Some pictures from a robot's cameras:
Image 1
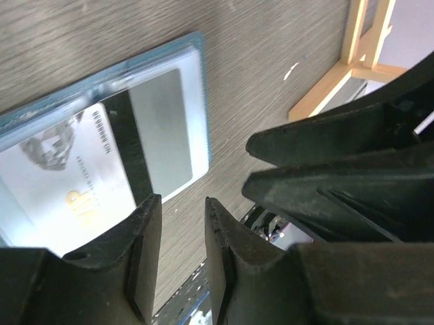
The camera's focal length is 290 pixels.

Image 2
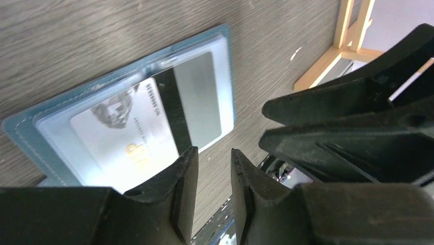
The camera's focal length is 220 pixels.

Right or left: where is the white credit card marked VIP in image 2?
left
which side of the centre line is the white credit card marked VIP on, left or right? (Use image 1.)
left
